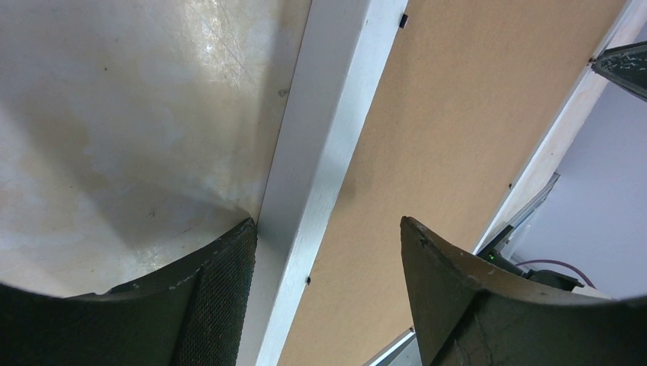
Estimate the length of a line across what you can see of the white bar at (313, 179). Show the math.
Real size ~ 2.9 cm
Edge pixels: (272, 165), (339, 189)
Apparent size = sqrt((339 - 272)**2 + (189 - 165)**2) = 71 px
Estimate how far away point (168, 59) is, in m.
0.091
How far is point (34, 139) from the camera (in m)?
0.081
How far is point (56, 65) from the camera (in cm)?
7.7
